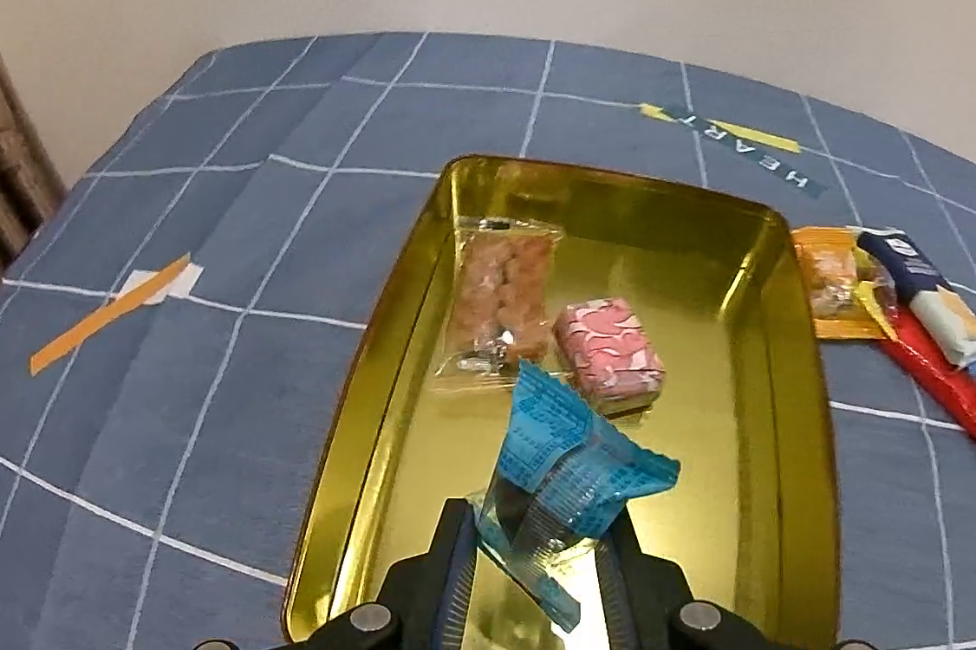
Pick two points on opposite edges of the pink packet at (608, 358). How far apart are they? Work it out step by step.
Actual span: about 5.3 cm
Edges: (580, 303), (636, 411)
Span in the image = sqrt((636 - 580)^2 + (411 - 303)^2) = 122 px
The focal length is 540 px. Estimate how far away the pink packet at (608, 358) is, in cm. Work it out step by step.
Distance = focal length * actual span / span in the image = 540 * 5.3 / 122 = 23.5 cm
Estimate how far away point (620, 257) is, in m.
0.29
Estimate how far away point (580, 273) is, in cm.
27.8
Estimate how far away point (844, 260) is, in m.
0.27
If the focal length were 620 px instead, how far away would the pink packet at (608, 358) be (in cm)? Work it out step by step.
Distance = focal length * actual span / span in the image = 620 * 5.3 / 122 = 26.9 cm
